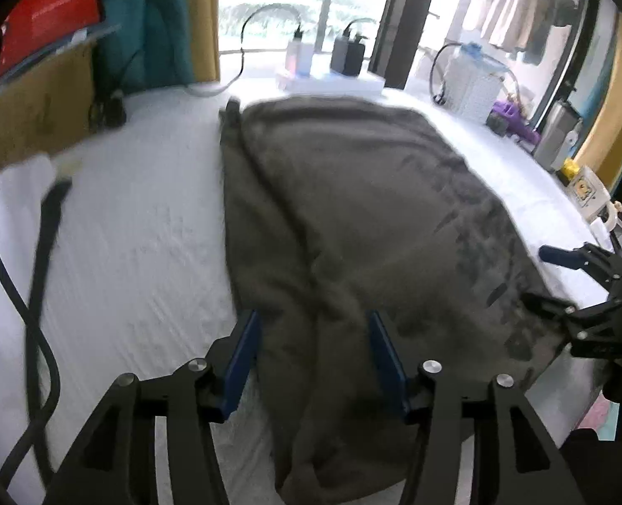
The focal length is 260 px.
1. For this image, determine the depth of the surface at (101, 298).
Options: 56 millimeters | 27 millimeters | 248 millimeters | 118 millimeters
118 millimeters
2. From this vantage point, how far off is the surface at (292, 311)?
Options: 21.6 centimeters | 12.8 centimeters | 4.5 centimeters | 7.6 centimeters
12.8 centimeters
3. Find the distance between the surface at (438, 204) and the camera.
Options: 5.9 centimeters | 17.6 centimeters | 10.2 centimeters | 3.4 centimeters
17.6 centimeters
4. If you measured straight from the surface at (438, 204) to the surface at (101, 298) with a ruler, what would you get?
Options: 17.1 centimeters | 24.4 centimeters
24.4 centimeters
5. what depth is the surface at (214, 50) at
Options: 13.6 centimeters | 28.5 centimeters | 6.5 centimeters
28.5 centimeters
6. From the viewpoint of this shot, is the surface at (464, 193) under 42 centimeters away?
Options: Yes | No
Yes
